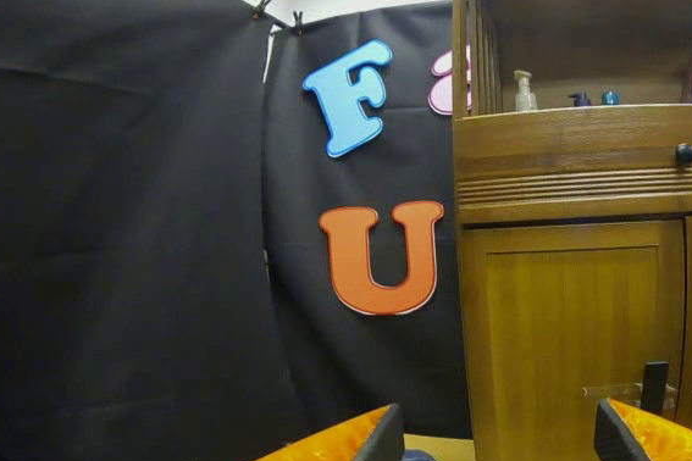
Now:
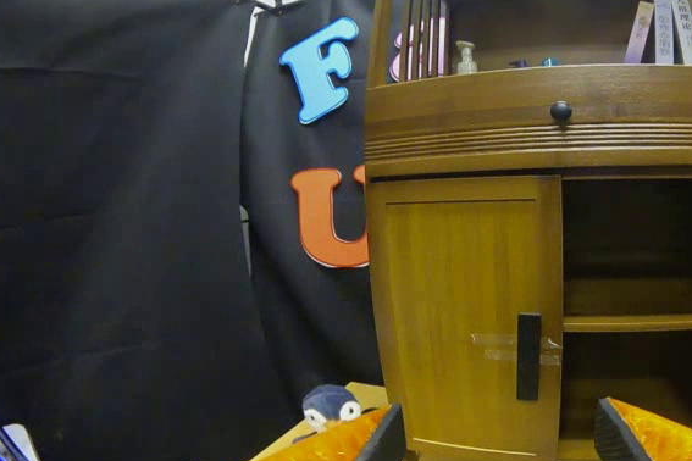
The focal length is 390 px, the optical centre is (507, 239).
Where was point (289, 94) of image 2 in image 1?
[315, 123]
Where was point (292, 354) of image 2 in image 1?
[324, 408]
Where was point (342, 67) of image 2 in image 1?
[375, 95]
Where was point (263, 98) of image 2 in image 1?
[284, 126]
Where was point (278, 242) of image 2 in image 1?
[306, 287]
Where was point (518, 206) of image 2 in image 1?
[638, 254]
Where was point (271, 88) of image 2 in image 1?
[293, 116]
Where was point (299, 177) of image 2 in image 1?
[329, 216]
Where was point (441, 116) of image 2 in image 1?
[550, 155]
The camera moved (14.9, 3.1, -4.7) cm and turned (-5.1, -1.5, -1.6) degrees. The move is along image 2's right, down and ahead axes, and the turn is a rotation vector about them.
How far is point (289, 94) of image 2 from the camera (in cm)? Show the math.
Match in image 1: (315, 123)
Lens distortion: too large to triangulate
Depth ≈ 90.4 cm
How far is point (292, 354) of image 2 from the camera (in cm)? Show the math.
Match in image 1: (324, 408)
Lens distortion: too large to triangulate
Depth ≈ 96.1 cm
